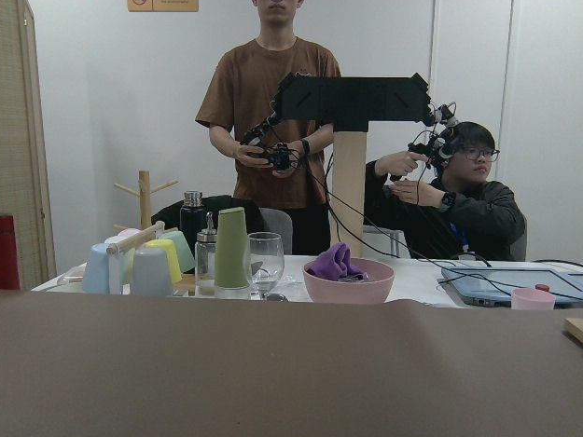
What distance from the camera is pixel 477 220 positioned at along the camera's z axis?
1.384 meters

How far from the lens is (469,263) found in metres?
1.342

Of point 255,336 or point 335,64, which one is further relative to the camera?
point 335,64

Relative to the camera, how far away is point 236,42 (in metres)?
2.485

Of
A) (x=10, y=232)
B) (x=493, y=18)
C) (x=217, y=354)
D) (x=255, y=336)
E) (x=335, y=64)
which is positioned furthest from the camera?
(x=493, y=18)

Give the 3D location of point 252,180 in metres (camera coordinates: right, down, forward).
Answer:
(-0.152, -0.149, 1.688)

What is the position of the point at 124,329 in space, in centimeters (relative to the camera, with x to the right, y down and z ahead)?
(-23.0, 15.3, 59.7)

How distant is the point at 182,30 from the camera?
248.4 cm

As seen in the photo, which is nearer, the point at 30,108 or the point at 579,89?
the point at 30,108

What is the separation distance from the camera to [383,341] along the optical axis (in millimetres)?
574

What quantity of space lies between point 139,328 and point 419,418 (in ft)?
1.264

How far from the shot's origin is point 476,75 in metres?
2.492

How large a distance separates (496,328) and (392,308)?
0.150m

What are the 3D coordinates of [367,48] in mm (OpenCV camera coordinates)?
(431, -970, 2486)

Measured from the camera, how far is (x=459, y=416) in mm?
417

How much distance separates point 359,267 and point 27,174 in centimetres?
149.5

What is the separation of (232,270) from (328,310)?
0.226 meters

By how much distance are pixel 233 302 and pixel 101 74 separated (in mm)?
2311

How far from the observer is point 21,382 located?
1.522 ft

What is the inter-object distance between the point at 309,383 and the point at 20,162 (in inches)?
68.24

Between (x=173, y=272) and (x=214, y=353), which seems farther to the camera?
(x=173, y=272)

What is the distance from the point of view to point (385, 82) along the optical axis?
1.220 m

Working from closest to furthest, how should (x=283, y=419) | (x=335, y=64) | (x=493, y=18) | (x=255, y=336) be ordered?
(x=283, y=419)
(x=255, y=336)
(x=335, y=64)
(x=493, y=18)
